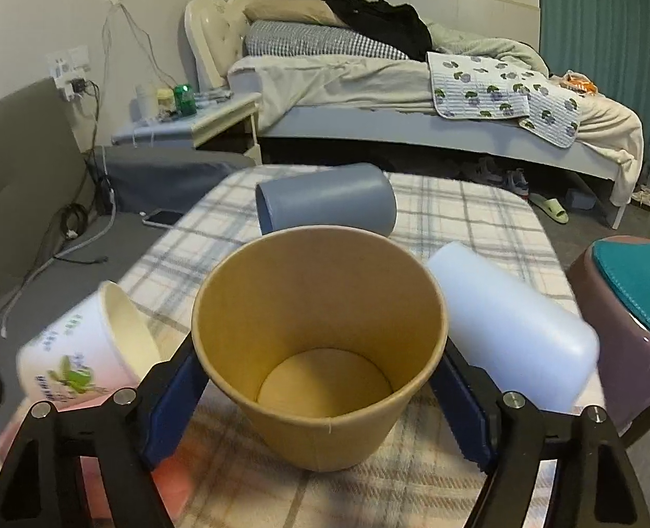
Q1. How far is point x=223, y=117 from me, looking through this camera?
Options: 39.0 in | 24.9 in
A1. 39.0 in

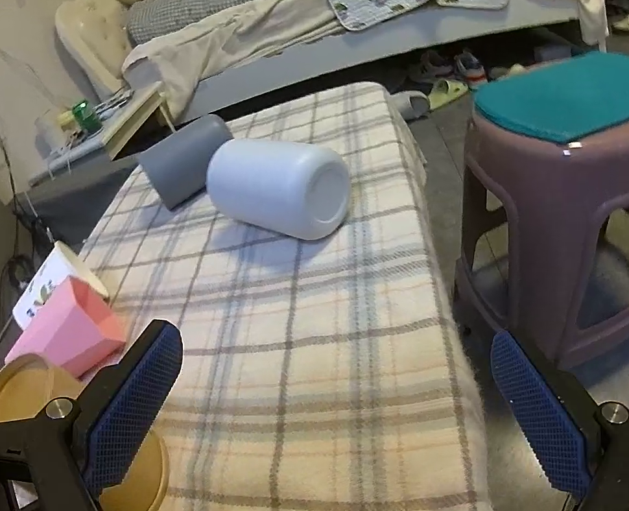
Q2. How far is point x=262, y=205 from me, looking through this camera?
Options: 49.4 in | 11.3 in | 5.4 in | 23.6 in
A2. 11.3 in

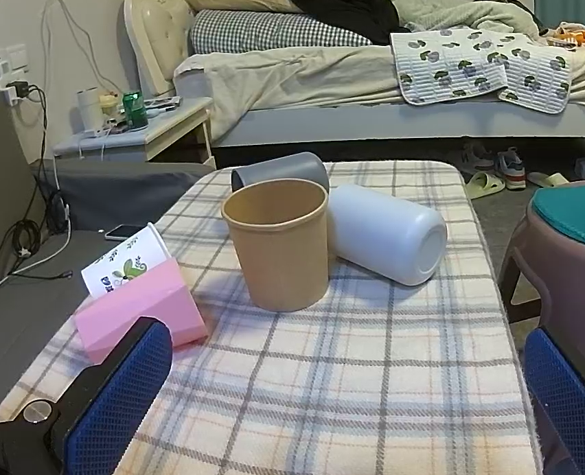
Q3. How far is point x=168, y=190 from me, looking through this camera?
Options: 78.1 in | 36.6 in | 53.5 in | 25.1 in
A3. 36.6 in

